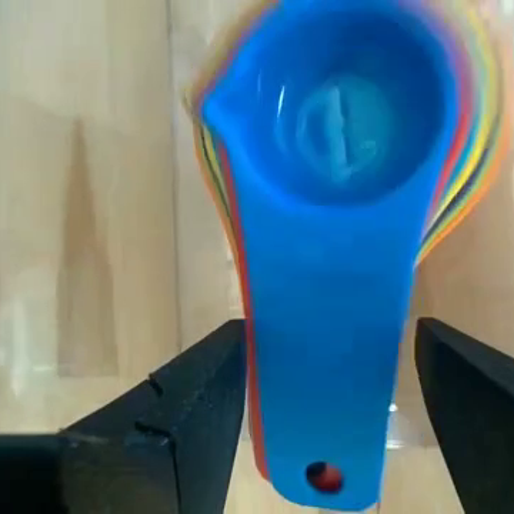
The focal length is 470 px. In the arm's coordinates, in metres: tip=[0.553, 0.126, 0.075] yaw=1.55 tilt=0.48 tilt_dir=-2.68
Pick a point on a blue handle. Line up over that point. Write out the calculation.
Blue handle: at (326, 414)
Going straight down, the gripper lands at: (339, 338)
Gap right in the image ≈ -0.003 m
Gap up in the image ≈ -0.017 m
Image right, in the arm's axes = (cos(yaw), sin(yaw)) = (cos(1.55), sin(1.55)) = (0.021, 1.000)
Image up, in the arm's axes = (-sin(yaw), cos(yaw)) = (-1.000, 0.021)
Move = gap right · image right + gap up · image up = -0.003 · (0.021, 1.000) + (-0.017) · (-1.000, 0.021) = (0.017, -0.003) m
Goal = tip + move = (0.553, 0.126) + (0.017, -0.003) = (0.570, 0.123) m
Length of the move = √(0.017² + (-0.003)²) = 0.017 m
Lined up already (within 0.02 m)? 0.017 < 0.02, so yes
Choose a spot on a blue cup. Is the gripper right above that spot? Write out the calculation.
Blue cup: at (349, 116)
Going straight down, the gripper lands at: (339, 338)
Gap right in the image ≈ 0.005 m
Gap up in the image ≈ 0.049 m
Image right, in the arm's axes = (cos(yaw), sin(yaw)) = (cos(1.55), sin(1.55)) = (0.021, 1.000)
Image up, in the arm's axes = (-sin(yaw), cos(yaw)) = (-1.000, 0.021)
Move = gap right · image right + gap up · image up = 0.005 · (0.021, 1.000) + 0.049 · (-1.000, 0.021) = (-0.049, 0.006) m
Goal = tip + move = (0.553, 0.126) + (-0.049, 0.006) = (0.504, 0.132) m
Length of the move = √((-0.049)² + 0.006²) = 0.049 m
Lined up (within 0.02 m)? 0.049 ≥ 0.02, so no
